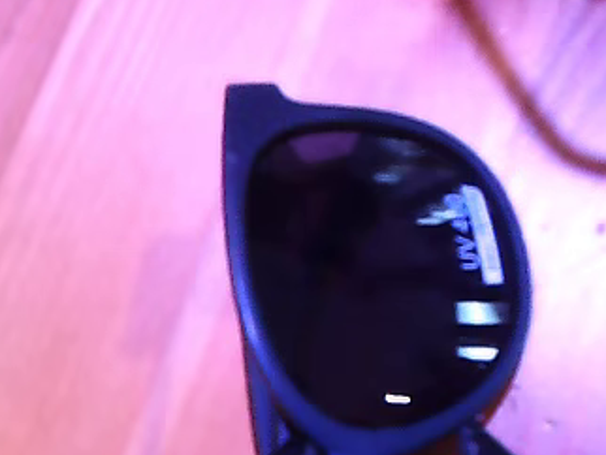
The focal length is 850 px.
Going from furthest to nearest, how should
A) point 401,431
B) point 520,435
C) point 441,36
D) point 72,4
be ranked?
1. point 72,4
2. point 441,36
3. point 520,435
4. point 401,431

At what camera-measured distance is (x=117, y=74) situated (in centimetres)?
17.4

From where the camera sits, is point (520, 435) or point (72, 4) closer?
point (520, 435)

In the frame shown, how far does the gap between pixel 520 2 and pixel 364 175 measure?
5.2 cm

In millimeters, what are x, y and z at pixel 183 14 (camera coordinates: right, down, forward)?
(-24, -42, 174)

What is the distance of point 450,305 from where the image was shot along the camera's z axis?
4.86 inches

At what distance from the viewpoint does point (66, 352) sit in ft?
0.529

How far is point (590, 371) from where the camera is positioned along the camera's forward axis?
13.7 centimetres

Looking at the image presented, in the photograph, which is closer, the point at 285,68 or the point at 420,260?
the point at 420,260

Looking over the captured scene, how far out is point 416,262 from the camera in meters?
0.126

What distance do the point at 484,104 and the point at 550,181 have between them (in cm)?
1.9

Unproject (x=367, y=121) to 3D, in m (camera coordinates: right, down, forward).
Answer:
(0.010, -0.017, 0.135)

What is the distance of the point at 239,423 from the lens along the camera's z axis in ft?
0.490

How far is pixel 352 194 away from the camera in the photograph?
12.9 centimetres

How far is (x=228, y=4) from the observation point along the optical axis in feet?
0.563

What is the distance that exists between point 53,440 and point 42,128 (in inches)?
2.42

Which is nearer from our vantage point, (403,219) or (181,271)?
(403,219)

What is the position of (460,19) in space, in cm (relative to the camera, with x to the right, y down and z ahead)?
(2.9, -3.9, 15.8)

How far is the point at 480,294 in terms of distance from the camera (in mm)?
124

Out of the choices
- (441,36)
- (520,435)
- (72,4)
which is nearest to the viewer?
(520,435)

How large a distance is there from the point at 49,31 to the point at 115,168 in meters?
0.035

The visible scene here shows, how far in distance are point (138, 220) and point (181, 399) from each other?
0.116 feet
